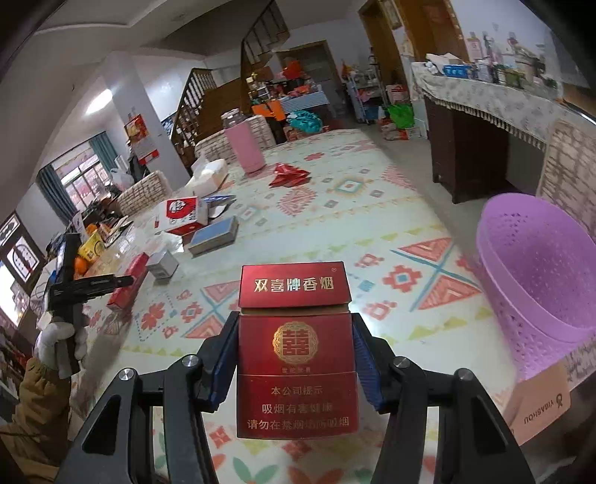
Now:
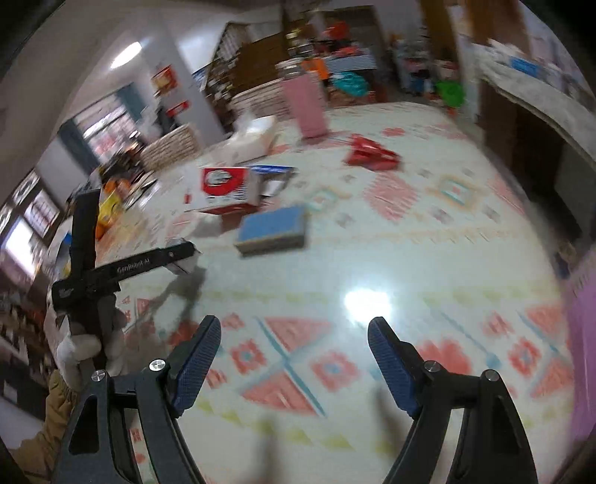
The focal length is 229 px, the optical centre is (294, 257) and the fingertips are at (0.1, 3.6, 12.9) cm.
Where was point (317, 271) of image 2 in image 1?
[239, 254]
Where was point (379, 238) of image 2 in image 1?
[282, 227]
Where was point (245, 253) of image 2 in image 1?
[196, 254]
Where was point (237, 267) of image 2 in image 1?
[189, 263]
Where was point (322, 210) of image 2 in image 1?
[248, 219]
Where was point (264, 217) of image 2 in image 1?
[207, 228]
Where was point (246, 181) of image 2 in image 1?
[196, 206]
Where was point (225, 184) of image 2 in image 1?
[182, 210]
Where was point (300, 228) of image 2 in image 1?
[229, 230]
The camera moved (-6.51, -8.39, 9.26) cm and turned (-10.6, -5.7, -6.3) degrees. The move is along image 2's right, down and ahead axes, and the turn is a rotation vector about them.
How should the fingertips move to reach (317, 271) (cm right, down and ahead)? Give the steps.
In image 1: (239, 254)
Lens distortion: small
Corrected for the turn = (239, 254) rotated by (10.6, 5.7, 6.3) degrees = (265, 207)
Parallax in y = 207 − 271 = -64 px
Pixels from centre = 207 − 257 = -50 px
Depth = (focal length × move down − pixels from centre × move ahead) ÷ parallax = (229 × (-8.39) − (-50) × 9.26) ÷ (-64) = (-1921.31 − (-463)) ÷ (-64) = -1458.31 ÷ (-64) = 22.8 cm
Right of the camera = (x − centre x) × depth ÷ focal length = (317 − 294) × 22.8 ÷ 229 = 2.3 cm
Down from the camera = (y − centre y) × depth ÷ focal length = (271 − 257) × 22.8 ÷ 229 = 1.4 cm
From the fingertips = (right, down, depth) − fingertips = (2.3, 1.4, 22.8) − (0.1, 3.6, 12.9) = (2.2, -2.2, 9.9) cm
Between the fingers? no
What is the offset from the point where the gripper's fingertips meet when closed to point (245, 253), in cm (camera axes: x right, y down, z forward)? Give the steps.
In image 1: (196, 254)
Lens distortion: small
Corrected for the turn = (196, 254) rotated by (10.6, 5.7, 6.3) degrees = (223, 203)
Parallax in y = 203 − 253 = -50 px
Pixels from centre = 203 − 257 = -54 px
Depth = (focal length × move down − pixels from centre × move ahead) ÷ parallax = (229 × (-8.39) − (-54) × 9.26) ÷ (-50) = (-1921.31 − (-500.04)) ÷ (-50) = -1421.27 ÷ (-50) = 28.4 cm
Right of the camera = (x − centre x) × depth ÷ focal length = (245 − 294) × 28.4 ÷ 229 = -6.1 cm
Down from the camera = (y − centre y) × depth ÷ focal length = (253 − 257) × 28.4 ÷ 229 = -0.5 cm
From the fingertips = (right, down, depth) − fingertips = (-6.1, -0.5, 28.4) − (0.1, 3.6, 12.9) = (-6.2, -4.1, 15.5) cm
Between the fingers? no
